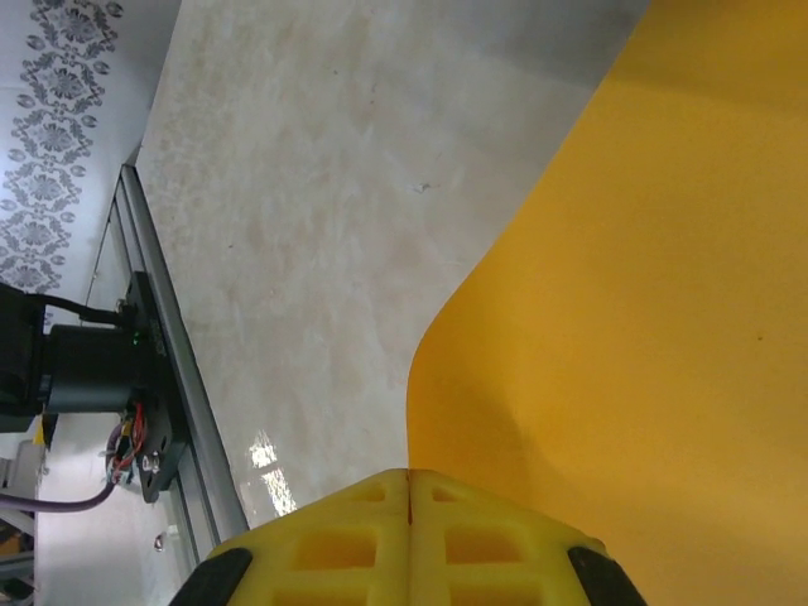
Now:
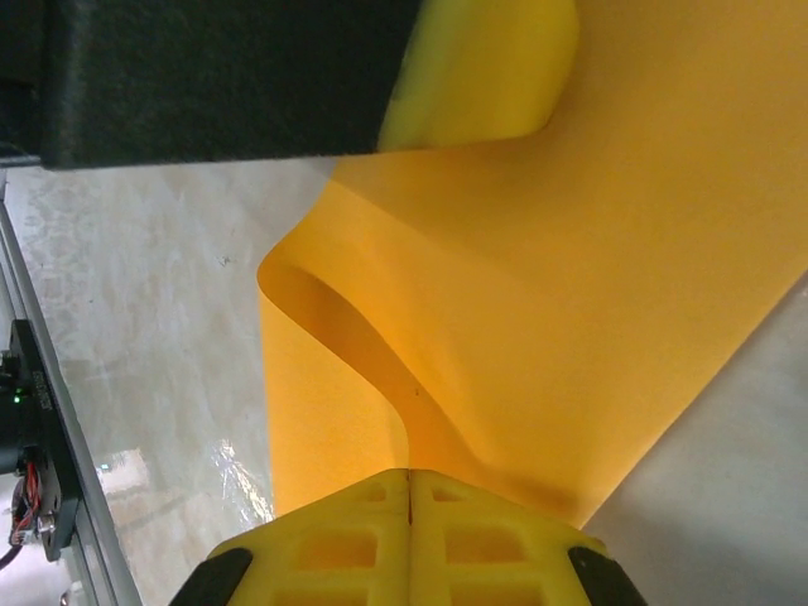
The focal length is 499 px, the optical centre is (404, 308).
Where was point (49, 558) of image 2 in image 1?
[147, 499]
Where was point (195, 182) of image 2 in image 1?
[389, 115]
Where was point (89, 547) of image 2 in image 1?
[192, 491]
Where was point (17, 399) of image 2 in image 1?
[135, 341]
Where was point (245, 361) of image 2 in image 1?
[440, 288]
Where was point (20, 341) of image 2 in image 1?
[140, 290]
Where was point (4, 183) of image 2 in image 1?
[137, 148]
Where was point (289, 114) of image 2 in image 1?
moved
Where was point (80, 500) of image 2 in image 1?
[186, 445]
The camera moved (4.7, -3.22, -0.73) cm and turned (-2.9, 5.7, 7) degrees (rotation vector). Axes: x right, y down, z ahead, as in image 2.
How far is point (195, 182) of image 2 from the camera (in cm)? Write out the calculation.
In image 1: (389, 115)
Lens distortion: small
Without the rotation = (389, 115) rotated by (2.9, -5.7, -7) degrees = (312, 90)
Disparity in x = 312 − 195 = 117 px
Pixels from centre = 312 − 404 = -92 px
Depth = (focal length × move right − pixels from centre × move ahead) ÷ disparity = (499 × 4.7 − (-92) × (-0.73)) ÷ 117 = (2345.3 − 67.16) ÷ 117 = 2278.14 ÷ 117 = 19.5 cm
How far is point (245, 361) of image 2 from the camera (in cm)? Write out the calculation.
In image 1: (440, 288)
Lens distortion: small
Without the rotation = (440, 288) rotated by (2.9, -5.7, -7) degrees = (386, 262)
Disparity in x = 386 − 245 = 141 px
Pixels from centre = 386 − 404 = -18 px
Depth = (focal length × move right − pixels from centre × move ahead) ÷ disparity = (499 × 4.7 − (-18) × (-0.73)) ÷ 141 = (2345.3 − 13.14) ÷ 141 = 2332.16 ÷ 141 = 16.5 cm
